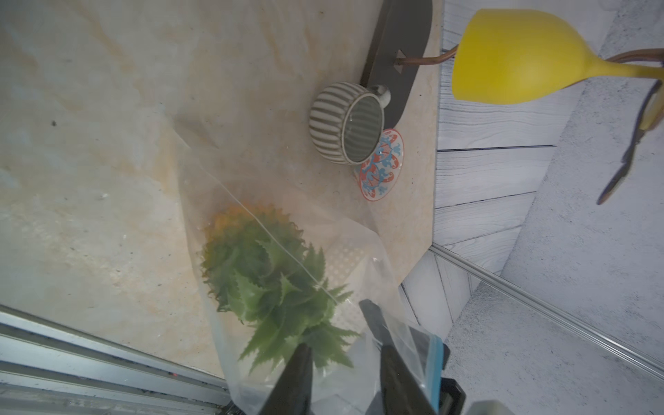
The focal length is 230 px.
Q1. State whether the striped cup at [356, 126] appears left or right of the gripper.
A1. right

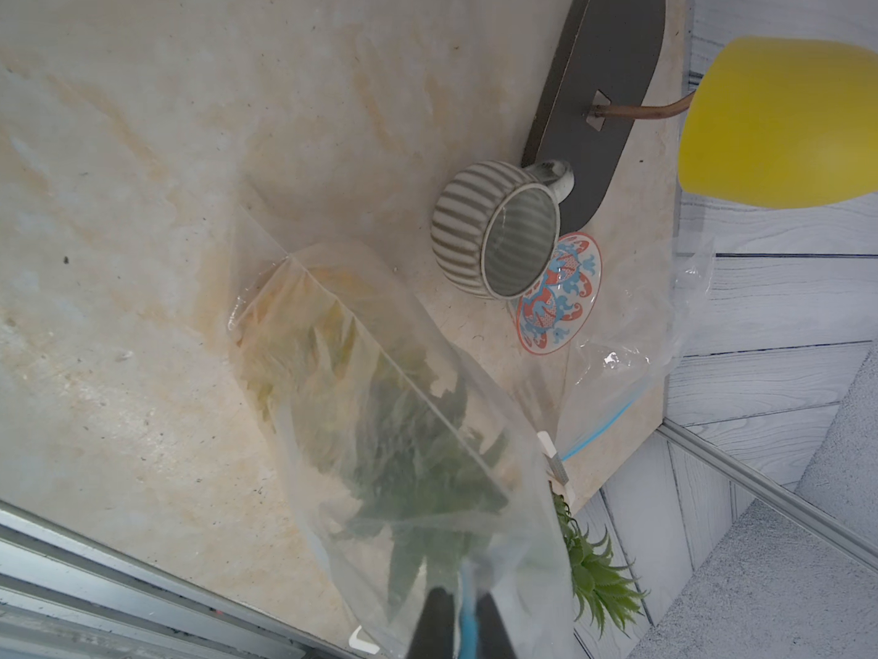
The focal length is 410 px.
Q2. State whether the striped mug at [509, 264] appears left or right of the gripper.
A2. right

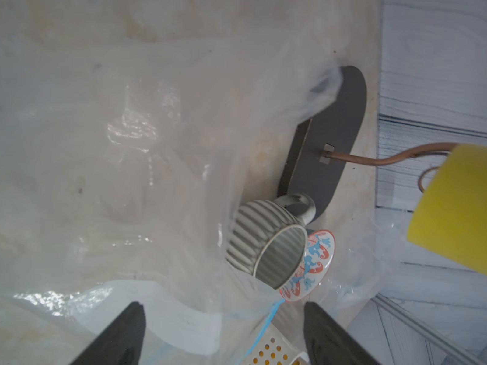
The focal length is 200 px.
Q3. State whether the striped mug at [266, 242] appears left or right of the gripper.
A3. right

